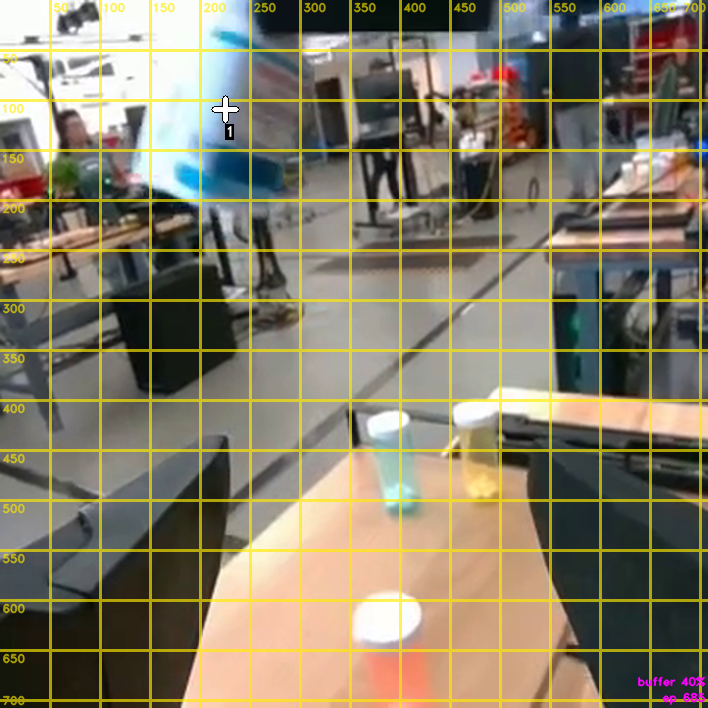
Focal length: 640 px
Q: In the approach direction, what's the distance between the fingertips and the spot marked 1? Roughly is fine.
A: Around 5 in to go.
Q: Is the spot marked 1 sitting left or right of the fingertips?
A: Should be left.
